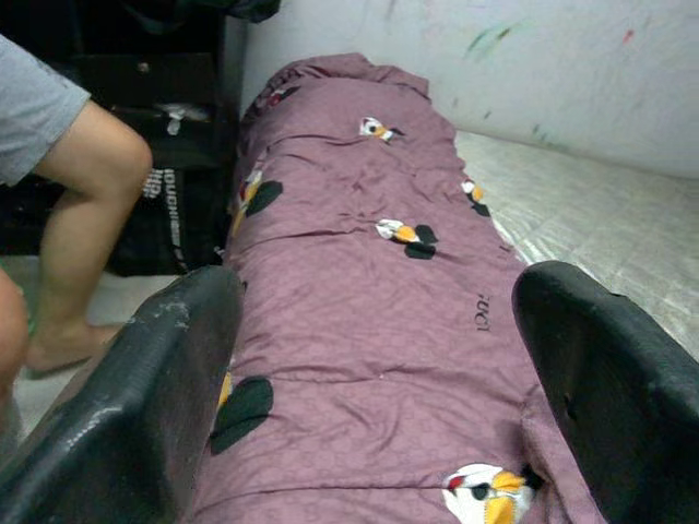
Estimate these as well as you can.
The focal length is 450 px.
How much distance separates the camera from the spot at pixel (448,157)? 1.153 meters
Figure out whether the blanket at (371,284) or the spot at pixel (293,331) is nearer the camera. the spot at pixel (293,331)
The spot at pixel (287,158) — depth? 0.955 meters
